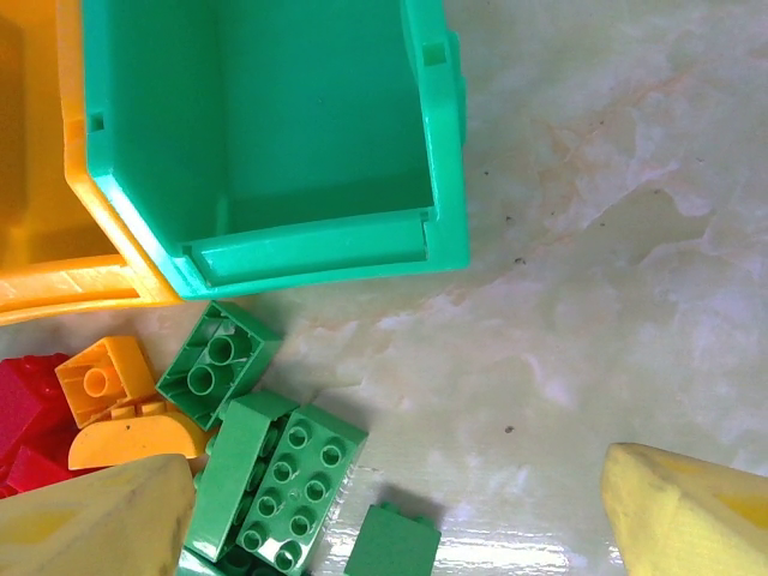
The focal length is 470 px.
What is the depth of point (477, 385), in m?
0.202
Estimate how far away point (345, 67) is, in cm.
22.1
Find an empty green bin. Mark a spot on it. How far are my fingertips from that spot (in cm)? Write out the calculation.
Where the fingertips would meet: pixel (396, 471), depth ~ 9.3 cm
Empty green bin: pixel (276, 132), depth ~ 22.6 cm
Ahead = object depth - fingertip depth = 22.6 - 9.3 = 13.3 cm
Right of the fingertips ~ -5.5 cm
Down from the fingertips ~ -11.2 cm
Distance = sqrt(ahead**2 + right**2 + down**2) = sqrt(13.3**2 + (-5.5)**2 + (-11.2)**2) = 18.2 cm
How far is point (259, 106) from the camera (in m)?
0.228
